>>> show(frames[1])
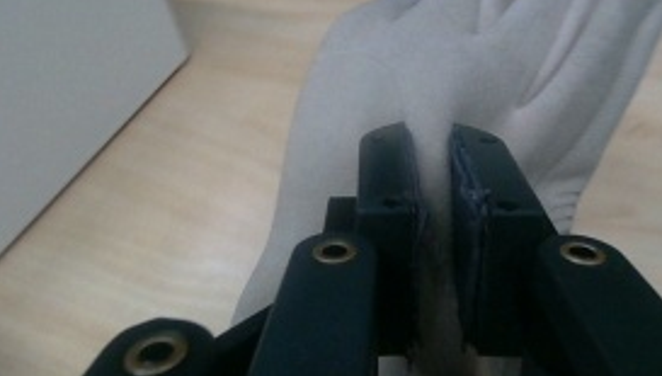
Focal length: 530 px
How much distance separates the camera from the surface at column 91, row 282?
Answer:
Looks like 27.8 cm.
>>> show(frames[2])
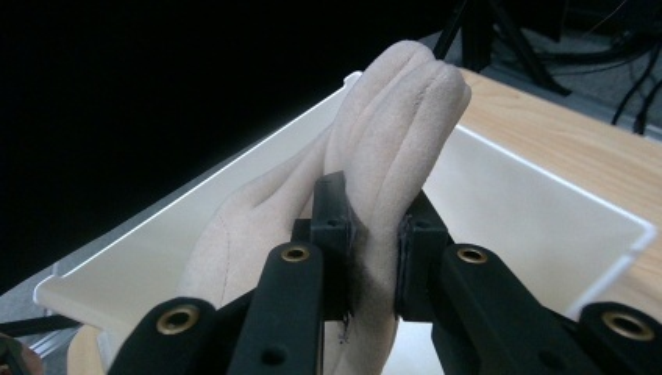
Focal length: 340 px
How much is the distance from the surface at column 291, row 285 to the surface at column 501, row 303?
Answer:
approx 3.7 cm
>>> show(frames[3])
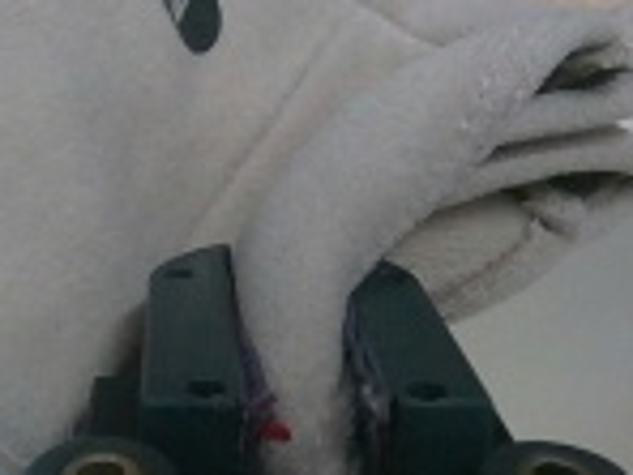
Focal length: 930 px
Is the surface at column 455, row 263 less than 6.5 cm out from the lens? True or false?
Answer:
false
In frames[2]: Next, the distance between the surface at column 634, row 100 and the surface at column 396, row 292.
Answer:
It comes to 143.4 cm.
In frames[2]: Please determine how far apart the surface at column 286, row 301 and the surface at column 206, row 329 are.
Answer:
Roughly 1.4 cm.
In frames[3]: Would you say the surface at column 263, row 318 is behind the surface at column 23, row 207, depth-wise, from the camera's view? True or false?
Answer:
false
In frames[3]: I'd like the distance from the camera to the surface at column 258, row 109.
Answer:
15.6 cm or so.
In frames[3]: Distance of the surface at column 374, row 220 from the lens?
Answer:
That's 11.0 cm.
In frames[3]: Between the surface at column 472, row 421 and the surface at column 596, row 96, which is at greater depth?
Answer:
The surface at column 596, row 96 is further.
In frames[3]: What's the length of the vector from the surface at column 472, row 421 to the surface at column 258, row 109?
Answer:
Approximately 8.8 cm.
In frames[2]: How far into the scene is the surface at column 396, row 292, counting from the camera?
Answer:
Around 8.6 cm.
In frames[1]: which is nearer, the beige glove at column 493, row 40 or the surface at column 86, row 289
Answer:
It's the beige glove at column 493, row 40.
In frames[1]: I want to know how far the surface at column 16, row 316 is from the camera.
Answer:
The depth is 27.2 cm.
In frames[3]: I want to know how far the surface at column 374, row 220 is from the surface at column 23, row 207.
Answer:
The distance is about 4.7 cm.
